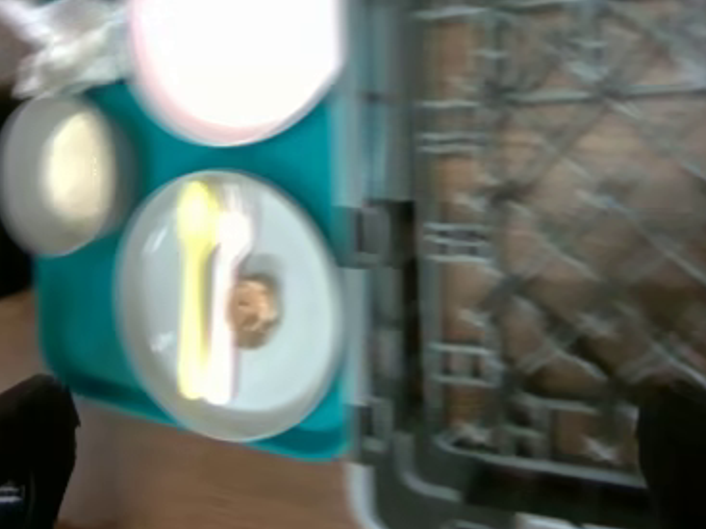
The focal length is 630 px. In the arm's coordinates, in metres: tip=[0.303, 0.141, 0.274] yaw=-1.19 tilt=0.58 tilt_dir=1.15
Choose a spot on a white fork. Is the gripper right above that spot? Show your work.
White fork: pixel (235, 224)
Spot straight below the gripper: (566, 235)
Gap right in the image ≈ -0.220 m
Gap up in the image ≈ -0.003 m
Image right, in the arm's axes = (cos(yaw), sin(yaw)) = (cos(-1.19), sin(-1.19)) = (0.372, -0.928)
Image up, in the arm's axes = (-sin(yaw), cos(yaw)) = (0.928, 0.372)
Move = gap right × image right + gap up × image up = -0.220 × (0.372, -0.928) + (-0.003) × (0.928, 0.372) = (-0.085, 0.203) m
New position = tip + move = (0.303, 0.141) + (-0.085, 0.203) = (0.218, 0.344) m
Distance to move = √((-0.085)² + 0.203²) = 0.220 m
Lined up (within 0.02 m)? 0.220 ≥ 0.02, so no
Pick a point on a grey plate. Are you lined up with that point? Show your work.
Grey plate: pixel (287, 370)
Spot straight below the gripper: (566, 235)
Gap right in the image ≈ -0.182 m
Gap up in the image ≈ -0.102 m
Image right, in the arm's axes = (cos(yaw), sin(yaw)) = (cos(-1.19), sin(-1.19)) = (0.372, -0.928)
Image up, in the arm's axes = (-sin(yaw), cos(yaw)) = (0.928, 0.372)
Move = gap right × image right + gap up × image up = -0.182 × (0.372, -0.928) + (-0.102) × (0.928, 0.372) = (-0.162, 0.131) m
New position = tip + move = (0.303, 0.141) + (-0.162, 0.131) = (0.141, 0.272) m
Distance to move = √((-0.162)² + 0.131²) = 0.208 m
Lined up (within 0.02 m)? 0.208 ≥ 0.02, so no
